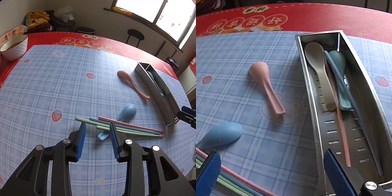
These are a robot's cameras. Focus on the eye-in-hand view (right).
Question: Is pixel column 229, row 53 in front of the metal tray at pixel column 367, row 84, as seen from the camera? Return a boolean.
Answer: false

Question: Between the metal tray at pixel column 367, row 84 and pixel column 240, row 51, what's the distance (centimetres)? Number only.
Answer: 28.6

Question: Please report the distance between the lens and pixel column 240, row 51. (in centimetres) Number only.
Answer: 36.8

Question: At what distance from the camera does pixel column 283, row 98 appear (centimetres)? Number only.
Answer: 26.9

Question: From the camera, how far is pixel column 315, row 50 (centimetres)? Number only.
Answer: 30.6

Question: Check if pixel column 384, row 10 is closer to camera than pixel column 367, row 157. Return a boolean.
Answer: false

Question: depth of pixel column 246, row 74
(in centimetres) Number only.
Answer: 31.6

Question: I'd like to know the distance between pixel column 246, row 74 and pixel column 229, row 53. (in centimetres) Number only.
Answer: 10.3

